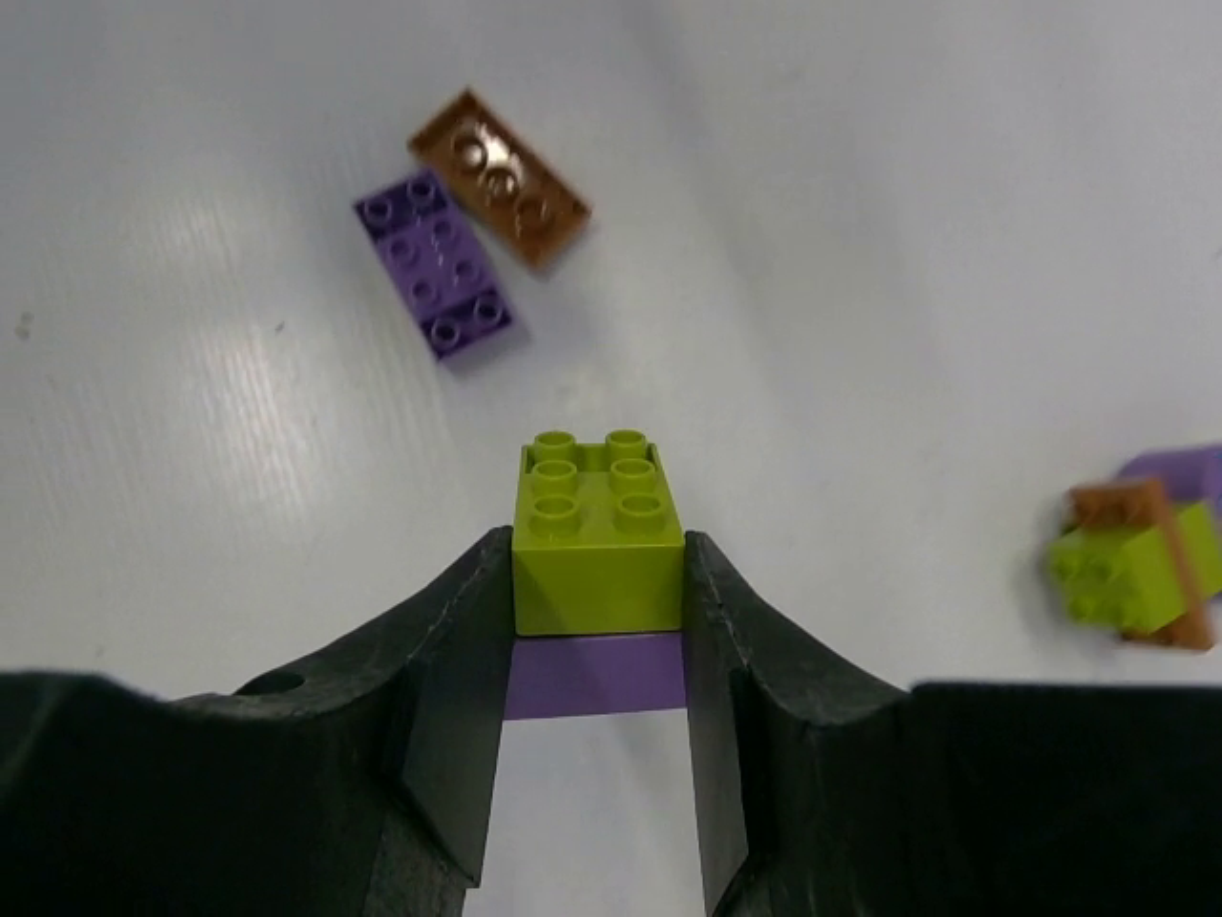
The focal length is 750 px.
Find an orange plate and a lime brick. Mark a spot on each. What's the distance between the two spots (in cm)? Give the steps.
Orange plate: pixel (499, 170), depth ≈ 27.0 cm
Lime brick: pixel (596, 537), depth ≈ 13.6 cm
Difference across the image ≈ 12.4 cm
Depth difference = 27.0 − 13.6 = 13.4 cm
Distance = √(difference across the image² + depth difference²) = √(12.4² + 13.4²) = 18.3 cm
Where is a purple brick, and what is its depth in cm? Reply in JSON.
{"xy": [596, 675], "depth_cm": 14.2}
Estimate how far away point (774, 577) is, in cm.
28.2
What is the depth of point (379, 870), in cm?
7.0
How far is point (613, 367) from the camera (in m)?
0.28
